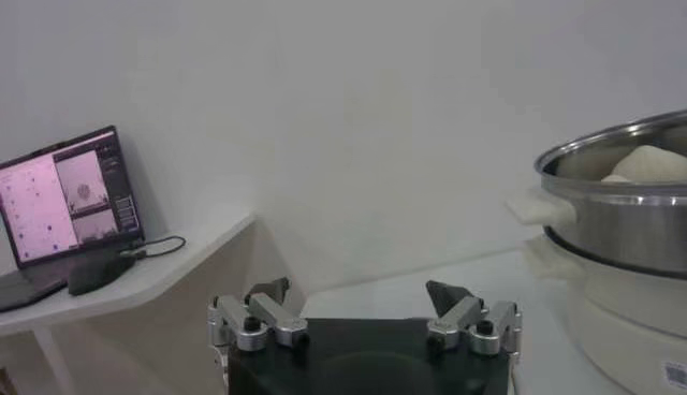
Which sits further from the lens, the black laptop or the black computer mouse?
the black laptop
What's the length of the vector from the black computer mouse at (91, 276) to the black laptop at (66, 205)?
38.5 cm
